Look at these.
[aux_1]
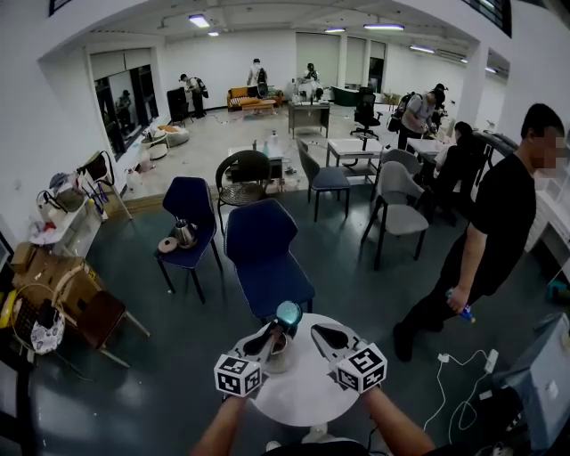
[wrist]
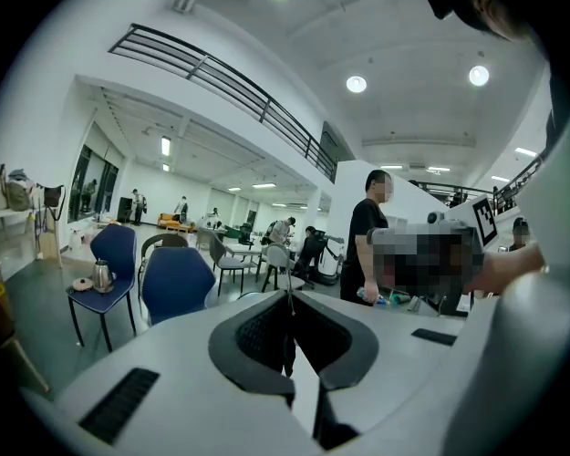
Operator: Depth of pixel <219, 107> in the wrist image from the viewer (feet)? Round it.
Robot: 6
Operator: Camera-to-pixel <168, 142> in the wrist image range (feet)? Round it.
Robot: 7
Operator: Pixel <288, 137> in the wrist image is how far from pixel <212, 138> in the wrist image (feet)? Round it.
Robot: 6
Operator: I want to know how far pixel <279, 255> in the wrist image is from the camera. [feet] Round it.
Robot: 7
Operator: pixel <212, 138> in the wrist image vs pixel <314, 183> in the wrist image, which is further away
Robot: pixel <314, 183> in the wrist image
